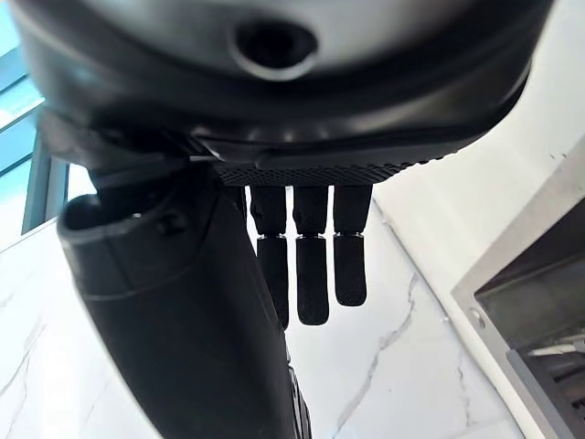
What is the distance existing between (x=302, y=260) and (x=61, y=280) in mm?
691

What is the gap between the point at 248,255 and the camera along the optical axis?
0.205ft

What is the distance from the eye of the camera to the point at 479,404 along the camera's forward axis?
0.371 metres

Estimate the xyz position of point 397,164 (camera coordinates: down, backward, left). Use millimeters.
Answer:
(-17, -71, -27)

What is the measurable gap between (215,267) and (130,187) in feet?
0.071

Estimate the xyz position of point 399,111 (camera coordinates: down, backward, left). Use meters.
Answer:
(-0.023, -0.054, -0.021)

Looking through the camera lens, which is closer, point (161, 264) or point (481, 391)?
point (161, 264)

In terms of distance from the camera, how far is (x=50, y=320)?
566 mm

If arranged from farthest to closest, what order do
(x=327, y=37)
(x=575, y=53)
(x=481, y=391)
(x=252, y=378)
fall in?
(x=481, y=391) → (x=575, y=53) → (x=252, y=378) → (x=327, y=37)

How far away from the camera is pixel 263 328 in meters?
0.065

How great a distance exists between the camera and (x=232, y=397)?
0.061m

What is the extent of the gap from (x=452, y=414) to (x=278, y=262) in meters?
0.396

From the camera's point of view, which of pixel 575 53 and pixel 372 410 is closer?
pixel 575 53

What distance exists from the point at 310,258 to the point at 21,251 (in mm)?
854

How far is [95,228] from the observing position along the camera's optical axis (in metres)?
0.047

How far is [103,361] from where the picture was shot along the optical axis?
0.503 metres

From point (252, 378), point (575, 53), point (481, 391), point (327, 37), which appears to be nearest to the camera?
point (327, 37)

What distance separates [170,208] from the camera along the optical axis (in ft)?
0.159

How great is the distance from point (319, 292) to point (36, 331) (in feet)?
2.275

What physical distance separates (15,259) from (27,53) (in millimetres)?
897

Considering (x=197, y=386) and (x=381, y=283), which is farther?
(x=381, y=283)

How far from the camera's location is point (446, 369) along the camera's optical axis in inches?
15.75

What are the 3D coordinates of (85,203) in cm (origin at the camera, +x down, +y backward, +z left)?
(-0.5, -5.1, 3.8)
